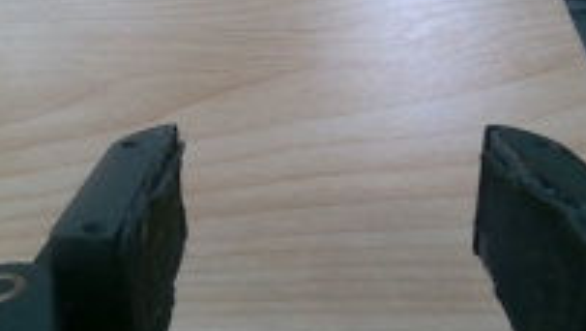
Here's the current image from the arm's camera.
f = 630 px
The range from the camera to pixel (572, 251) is 7.2 centimeters.
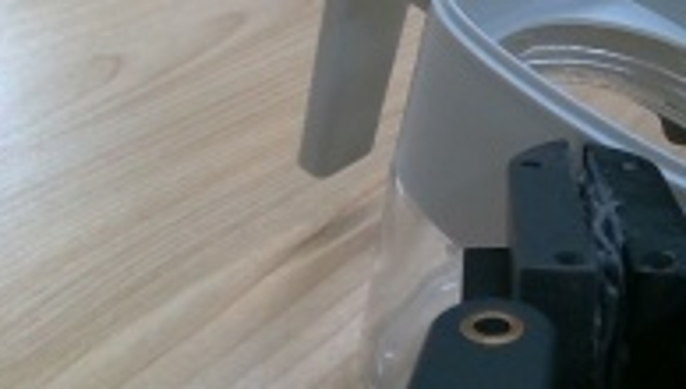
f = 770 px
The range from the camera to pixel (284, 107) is 26.1 centimeters.
